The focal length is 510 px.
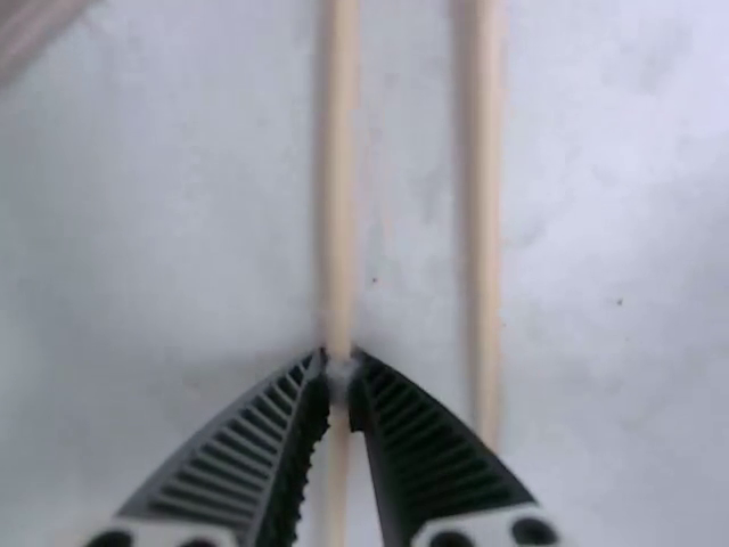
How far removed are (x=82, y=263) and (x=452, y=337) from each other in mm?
97

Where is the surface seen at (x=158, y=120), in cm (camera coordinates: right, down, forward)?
(-4.7, -3.6, 11.8)

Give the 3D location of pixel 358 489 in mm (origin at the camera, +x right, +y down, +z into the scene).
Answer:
(-2, 61, 146)

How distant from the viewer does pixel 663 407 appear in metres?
0.139

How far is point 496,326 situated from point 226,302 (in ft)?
0.231

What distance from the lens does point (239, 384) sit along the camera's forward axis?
140 millimetres

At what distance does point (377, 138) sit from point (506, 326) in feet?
0.191

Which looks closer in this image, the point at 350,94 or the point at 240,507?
the point at 240,507

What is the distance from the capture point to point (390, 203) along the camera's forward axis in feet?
0.406

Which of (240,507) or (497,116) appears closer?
(240,507)

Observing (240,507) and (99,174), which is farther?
(99,174)

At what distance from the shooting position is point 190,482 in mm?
87

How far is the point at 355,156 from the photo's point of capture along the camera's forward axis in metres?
0.120

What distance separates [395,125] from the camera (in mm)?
118

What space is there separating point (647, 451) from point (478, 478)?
0.082m

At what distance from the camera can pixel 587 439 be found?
0.144 metres

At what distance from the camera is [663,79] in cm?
11.4

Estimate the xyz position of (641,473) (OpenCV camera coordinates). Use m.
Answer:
(0.078, 0.056, 0.146)

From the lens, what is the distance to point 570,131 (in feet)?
0.389

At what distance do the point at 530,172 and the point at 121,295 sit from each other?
0.351ft
